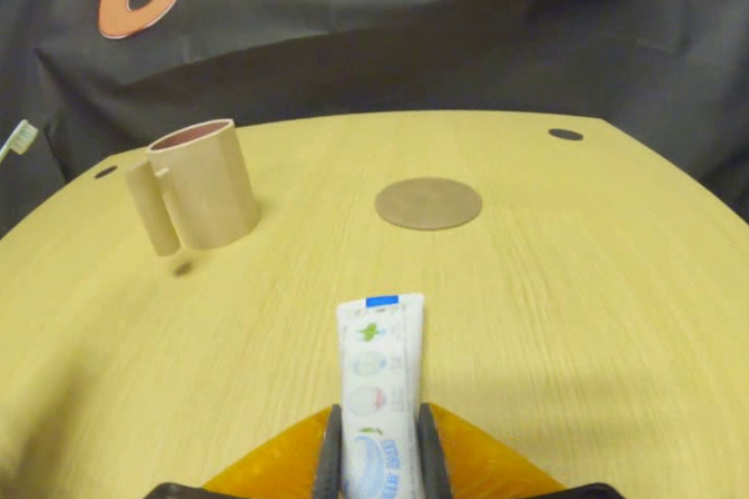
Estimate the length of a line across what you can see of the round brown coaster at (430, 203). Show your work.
Physical size ~ 9.3 cm
Opposite edges: (374, 203), (482, 203)
Size in pixels = 482 - 374 = 108 px
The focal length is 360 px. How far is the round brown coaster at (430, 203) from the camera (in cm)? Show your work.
Depth = focal length * physical size / size in pixels = 360 * 9.3 / 108 = 31.0 cm
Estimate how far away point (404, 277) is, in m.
0.228
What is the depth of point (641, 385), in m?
0.145
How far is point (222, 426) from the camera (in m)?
0.149
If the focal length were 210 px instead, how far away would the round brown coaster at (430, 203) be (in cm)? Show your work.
Depth = focal length * physical size / size in pixels = 210 * 9.3 / 108 = 18.1 cm
